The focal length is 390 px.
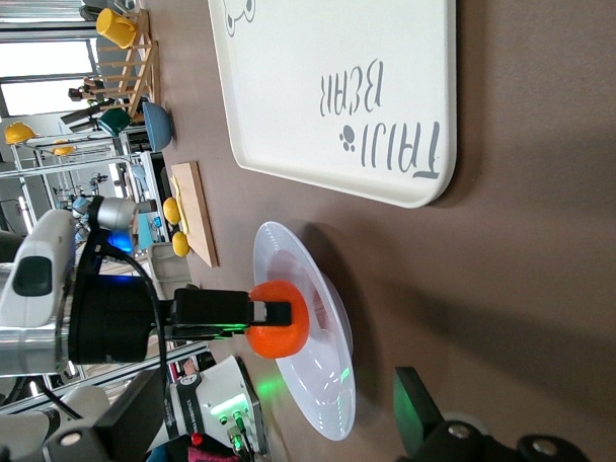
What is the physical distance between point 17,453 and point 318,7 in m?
0.879

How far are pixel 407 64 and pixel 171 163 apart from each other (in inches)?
43.40

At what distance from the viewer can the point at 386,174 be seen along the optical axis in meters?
0.256

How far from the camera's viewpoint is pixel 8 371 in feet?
0.950

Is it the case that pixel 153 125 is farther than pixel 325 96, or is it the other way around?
pixel 153 125

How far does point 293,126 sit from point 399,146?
15.1cm

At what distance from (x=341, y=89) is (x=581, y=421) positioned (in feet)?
0.766

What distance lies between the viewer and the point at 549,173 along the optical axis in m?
0.161

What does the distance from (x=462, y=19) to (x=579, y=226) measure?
0.350ft

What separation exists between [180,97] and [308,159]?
0.610m

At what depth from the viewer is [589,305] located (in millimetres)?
158

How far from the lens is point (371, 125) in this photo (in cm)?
25.7

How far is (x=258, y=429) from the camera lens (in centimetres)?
83.0

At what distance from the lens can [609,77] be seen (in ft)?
0.444

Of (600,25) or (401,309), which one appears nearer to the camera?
(600,25)

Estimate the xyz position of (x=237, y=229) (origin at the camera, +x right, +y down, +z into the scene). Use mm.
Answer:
(-118, -3, 654)

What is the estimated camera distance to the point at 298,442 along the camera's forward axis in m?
0.606

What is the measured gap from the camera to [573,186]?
154mm

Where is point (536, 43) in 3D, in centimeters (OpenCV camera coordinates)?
(9.0, -7.4, 15.4)

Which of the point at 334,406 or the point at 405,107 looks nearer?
the point at 405,107

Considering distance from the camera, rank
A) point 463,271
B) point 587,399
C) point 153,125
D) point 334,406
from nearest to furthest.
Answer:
point 587,399
point 463,271
point 334,406
point 153,125

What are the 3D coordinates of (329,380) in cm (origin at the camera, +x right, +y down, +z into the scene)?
(2.2, 15.0, 39.2)

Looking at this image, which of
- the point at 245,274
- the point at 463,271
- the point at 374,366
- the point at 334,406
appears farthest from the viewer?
the point at 245,274
